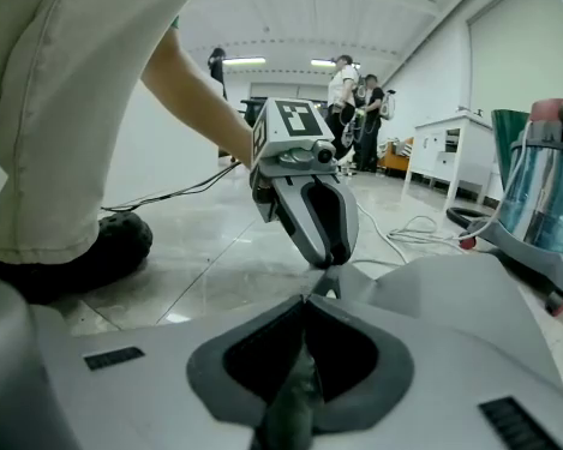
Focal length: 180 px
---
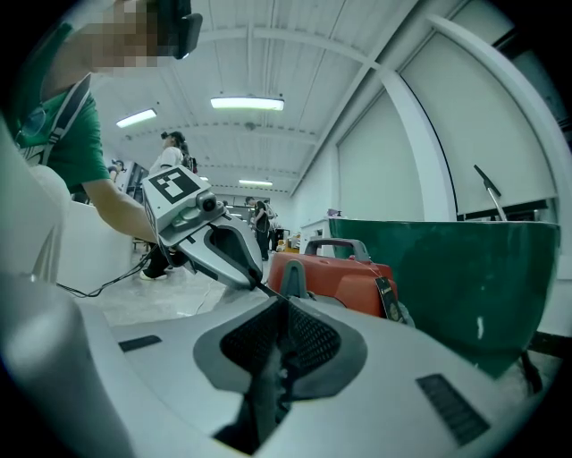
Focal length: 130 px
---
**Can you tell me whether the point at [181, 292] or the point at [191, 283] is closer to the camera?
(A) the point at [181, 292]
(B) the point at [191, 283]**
(A)

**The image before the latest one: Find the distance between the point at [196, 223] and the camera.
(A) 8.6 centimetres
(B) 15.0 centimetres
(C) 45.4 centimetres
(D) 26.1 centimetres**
(C)

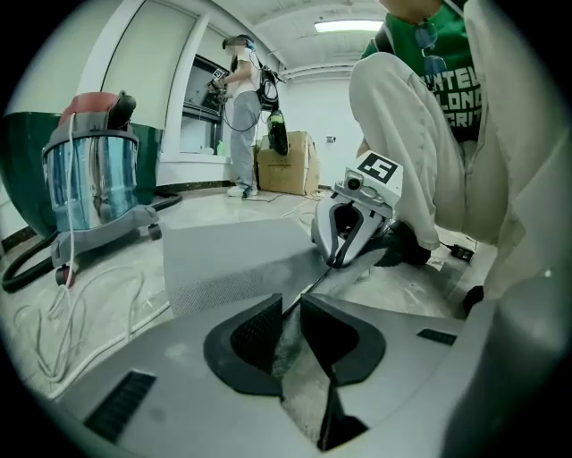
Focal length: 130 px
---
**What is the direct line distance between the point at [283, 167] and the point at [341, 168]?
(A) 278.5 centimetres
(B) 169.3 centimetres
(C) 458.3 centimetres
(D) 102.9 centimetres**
(B)

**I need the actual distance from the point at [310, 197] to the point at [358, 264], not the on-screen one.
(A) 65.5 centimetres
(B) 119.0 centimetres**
(B)

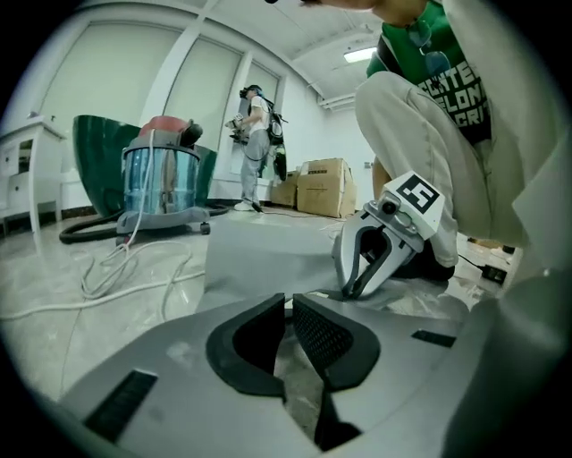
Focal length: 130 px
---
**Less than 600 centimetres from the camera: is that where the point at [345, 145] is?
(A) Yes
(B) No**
(A)

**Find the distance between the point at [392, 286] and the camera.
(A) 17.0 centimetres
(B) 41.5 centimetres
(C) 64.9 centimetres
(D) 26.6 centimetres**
(D)

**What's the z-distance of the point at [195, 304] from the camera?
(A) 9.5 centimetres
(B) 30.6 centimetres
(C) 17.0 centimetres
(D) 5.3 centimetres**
(C)

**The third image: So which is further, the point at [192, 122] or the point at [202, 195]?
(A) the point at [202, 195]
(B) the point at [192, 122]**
(B)

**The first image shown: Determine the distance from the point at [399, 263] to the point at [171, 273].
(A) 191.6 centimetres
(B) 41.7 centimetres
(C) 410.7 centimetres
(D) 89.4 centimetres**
(B)

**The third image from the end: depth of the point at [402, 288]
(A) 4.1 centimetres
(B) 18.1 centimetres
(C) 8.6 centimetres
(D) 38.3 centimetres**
(D)

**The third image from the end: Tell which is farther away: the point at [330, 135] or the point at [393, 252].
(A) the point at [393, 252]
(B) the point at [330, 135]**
(B)

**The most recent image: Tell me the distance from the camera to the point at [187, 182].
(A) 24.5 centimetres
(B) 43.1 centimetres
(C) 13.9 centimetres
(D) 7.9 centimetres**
(B)

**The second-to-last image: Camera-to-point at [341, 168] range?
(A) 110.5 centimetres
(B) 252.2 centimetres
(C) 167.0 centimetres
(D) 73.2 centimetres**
(B)

